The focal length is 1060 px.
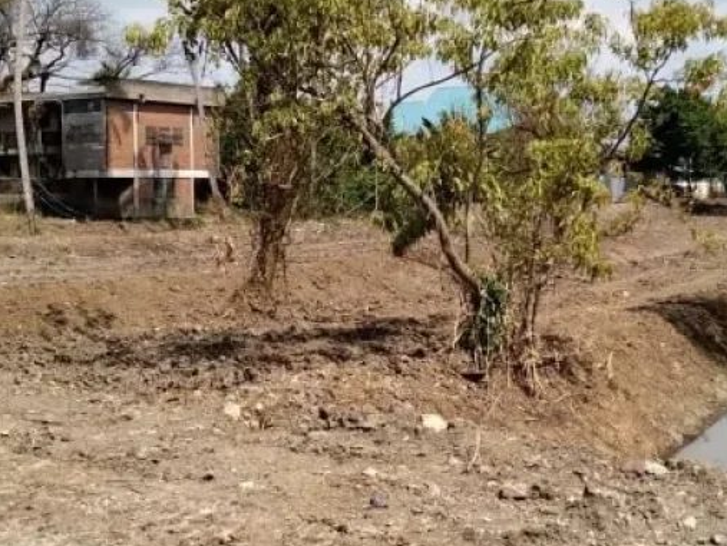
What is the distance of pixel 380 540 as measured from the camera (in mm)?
5982

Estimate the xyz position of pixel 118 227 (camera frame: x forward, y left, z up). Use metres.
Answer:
(29.30, 6.81, 1.28)

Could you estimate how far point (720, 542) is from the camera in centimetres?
625

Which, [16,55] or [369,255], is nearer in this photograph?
[369,255]

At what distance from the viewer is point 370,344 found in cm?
1190

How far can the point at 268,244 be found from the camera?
554 inches

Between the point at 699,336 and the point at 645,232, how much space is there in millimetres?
16241

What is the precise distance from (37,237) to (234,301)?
11639mm

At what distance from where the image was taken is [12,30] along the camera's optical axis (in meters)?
41.2

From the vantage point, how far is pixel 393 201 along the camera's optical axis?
11.8 meters

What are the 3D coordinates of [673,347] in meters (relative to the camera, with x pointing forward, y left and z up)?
(14.76, -4.31, -1.03)

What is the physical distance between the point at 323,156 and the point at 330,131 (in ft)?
5.22

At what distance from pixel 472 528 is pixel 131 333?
8.63 metres

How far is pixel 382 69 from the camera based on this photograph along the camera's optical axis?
1010 cm

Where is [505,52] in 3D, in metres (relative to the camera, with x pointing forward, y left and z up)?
(9.63, -1.30, 2.03)

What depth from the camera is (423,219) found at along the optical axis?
37.7 ft

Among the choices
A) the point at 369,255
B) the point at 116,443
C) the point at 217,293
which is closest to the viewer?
the point at 116,443

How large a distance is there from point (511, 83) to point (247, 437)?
4030 millimetres

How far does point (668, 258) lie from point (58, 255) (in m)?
14.9

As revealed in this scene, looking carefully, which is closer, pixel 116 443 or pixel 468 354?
pixel 116 443

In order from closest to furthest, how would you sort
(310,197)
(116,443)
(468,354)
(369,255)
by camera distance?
1. (116,443)
2. (468,354)
3. (310,197)
4. (369,255)

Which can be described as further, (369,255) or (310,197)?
(369,255)

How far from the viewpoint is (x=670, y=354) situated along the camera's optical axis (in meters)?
14.4
